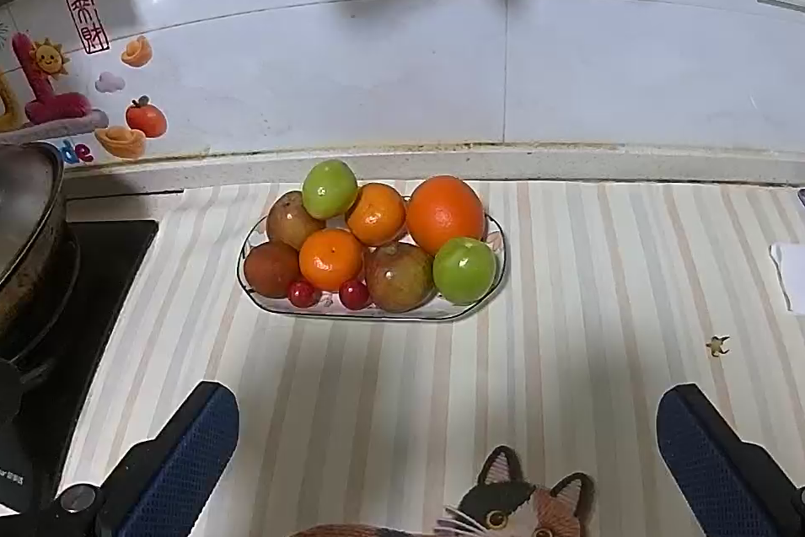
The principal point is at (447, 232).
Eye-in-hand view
Please state where the green apple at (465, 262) is relative to the camera as three numbers (x, y, z) in mm, using axes x right, y down, z forward.
17, 19, 450
